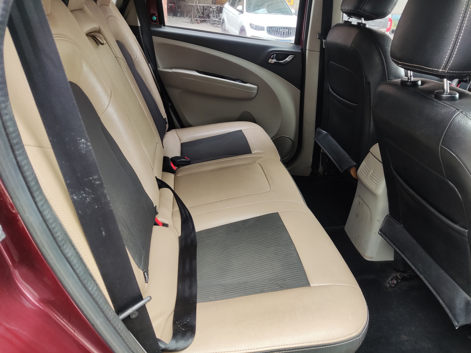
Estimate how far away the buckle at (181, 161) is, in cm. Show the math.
Edges: (170, 161), (190, 160)
True span ≈ 8.1 cm
Span in the image = √((190 - 170)² + (161 - 160)²) = 20 px
Focal length ≈ 340 px
Distance from the camera = focal length × true span / span in the image = 340 × 8.1 / 20 = 137.7 cm
